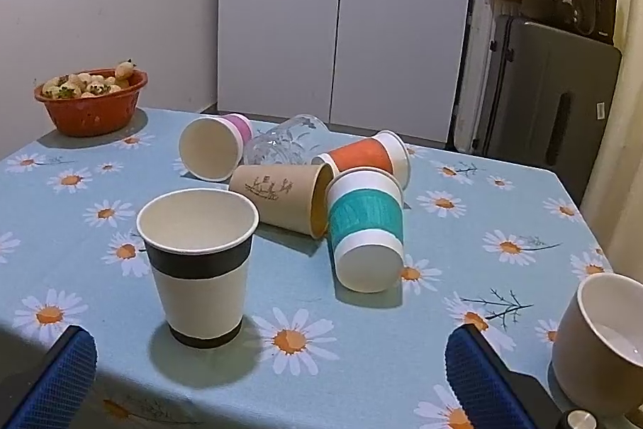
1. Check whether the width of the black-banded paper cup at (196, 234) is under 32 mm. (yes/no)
No.
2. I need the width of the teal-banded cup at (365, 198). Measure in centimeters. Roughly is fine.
Best guess: 6 cm.
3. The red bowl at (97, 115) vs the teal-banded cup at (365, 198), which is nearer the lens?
The teal-banded cup is nearer.
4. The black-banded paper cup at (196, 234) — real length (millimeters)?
It comes to about 104 mm.
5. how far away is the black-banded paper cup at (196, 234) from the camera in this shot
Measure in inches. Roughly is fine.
Estimated at 11 in.
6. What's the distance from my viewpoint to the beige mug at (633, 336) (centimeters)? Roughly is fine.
25 cm or so.
